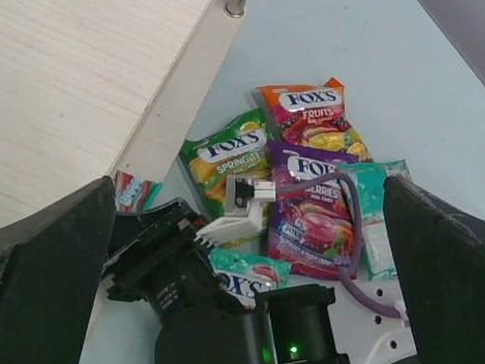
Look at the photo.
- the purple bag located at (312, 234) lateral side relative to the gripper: right
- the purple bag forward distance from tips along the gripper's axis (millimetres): 175
